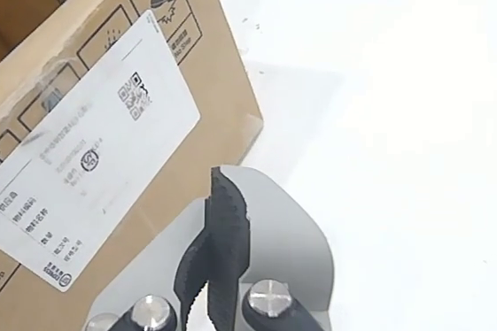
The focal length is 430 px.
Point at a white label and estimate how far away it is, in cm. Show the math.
Pixel: (81, 149)
Edges: (8, 255), (177, 65)
Size in pixels = sqrt((177 - 8)^2 + (255 - 65)^2) = 254 px
Physical size: about 12.6 cm
Depth = focal length * physical size / size in pixels = 430 * 12.6 / 254 = 21.3 cm
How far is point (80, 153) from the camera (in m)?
0.195
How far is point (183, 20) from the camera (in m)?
0.223
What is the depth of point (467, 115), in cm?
27.4
